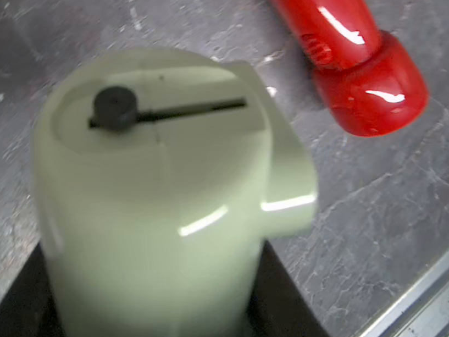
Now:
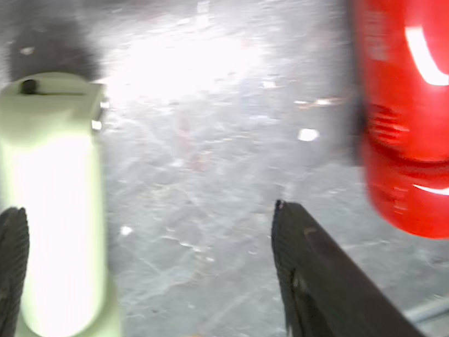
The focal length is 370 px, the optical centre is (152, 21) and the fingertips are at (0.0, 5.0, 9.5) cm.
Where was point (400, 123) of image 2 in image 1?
[321, 41]
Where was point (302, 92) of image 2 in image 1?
[247, 56]
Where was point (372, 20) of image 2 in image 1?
out of view
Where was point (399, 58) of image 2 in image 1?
out of view
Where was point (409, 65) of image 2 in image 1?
out of view
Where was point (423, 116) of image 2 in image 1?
[333, 26]
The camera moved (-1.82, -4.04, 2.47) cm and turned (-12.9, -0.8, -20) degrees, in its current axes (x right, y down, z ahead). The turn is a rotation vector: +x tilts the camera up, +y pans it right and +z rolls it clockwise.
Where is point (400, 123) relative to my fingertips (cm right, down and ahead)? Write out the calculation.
In image 1: (321, 41)
Lens distortion: small
With the camera's turn undone = (321, 41) rotated by (12.9, 0.8, 20) degrees = (324, 17)
Disparity in y = 17 - 123 = -106 px
Pixels from centre = 17 - 21 = -4 px
Depth = (focal length · move down - pixels from centre · move ahead) / disparity = (370 · (-4.04) - (-4) · 2.47) / (-106) = (-1494.8 - (-9.88)) / (-106) = -1484.92 / (-106) = 14.0 cm
Right of the camera ≈ 9.4 cm
Down from the camera ≈ 3.6 cm
Offset = (right, down, depth) - fingertips = (9.4, 3.6, 14.0) - (0.0, 5.0, 9.5) = (9.4, -1.4, 4.5) cm
Between the fingers? no
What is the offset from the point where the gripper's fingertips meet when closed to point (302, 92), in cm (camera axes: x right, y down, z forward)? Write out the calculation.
In image 1: (247, 56)
Lens distortion: small
With the camera's turn undone = (247, 56) rotated by (12.9, 0.8, 20) degrees = (249, 5)
Disparity in y = 5 - 92 = -87 px
Pixels from centre = 5 - 21 = -16 px
Depth = (focal length · move down - pixels from centre · move ahead) / disparity = (370 · (-4.04) - (-16) · 2.47) / (-87) = (-1494.8 - (-39.52)) / (-87) = -1455.28 / (-87) = 16.7 cm
Right of the camera ≈ 6.8 cm
Down from the camera ≈ 3.0 cm
Offset = (right, down, depth) - fingertips = (6.8, 3.0, 16.7) - (0.0, 5.0, 9.5) = (6.8, -2.0, 7.2) cm
Between the fingers? no
